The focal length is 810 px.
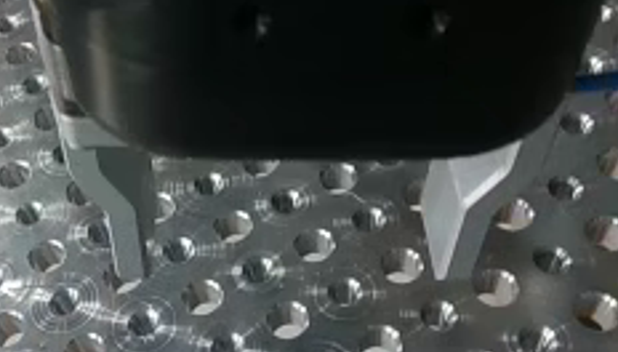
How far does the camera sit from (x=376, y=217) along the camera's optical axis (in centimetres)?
19.0

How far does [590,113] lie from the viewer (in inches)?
8.09

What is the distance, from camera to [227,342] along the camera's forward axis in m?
0.172

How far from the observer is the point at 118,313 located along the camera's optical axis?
0.581 feet

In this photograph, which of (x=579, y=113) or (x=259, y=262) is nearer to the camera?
(x=259, y=262)

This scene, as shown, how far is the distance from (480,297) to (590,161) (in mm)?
44

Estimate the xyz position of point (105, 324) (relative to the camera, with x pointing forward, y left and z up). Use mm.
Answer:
(176, 45, -33)

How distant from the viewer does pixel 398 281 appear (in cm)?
18.4

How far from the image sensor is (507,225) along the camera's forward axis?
0.187 m

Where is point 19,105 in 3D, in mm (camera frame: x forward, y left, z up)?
(218, 79, 20)

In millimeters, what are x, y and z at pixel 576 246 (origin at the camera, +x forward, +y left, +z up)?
(183, -58, -16)

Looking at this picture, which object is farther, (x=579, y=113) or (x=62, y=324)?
(x=579, y=113)

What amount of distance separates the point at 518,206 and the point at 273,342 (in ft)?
0.213

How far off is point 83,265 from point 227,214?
0.118ft

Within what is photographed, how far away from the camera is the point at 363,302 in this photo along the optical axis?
176 mm

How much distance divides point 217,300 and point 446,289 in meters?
0.050

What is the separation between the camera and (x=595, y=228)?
0.611ft

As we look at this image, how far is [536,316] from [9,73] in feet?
0.504

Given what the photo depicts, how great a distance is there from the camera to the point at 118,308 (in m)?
0.178
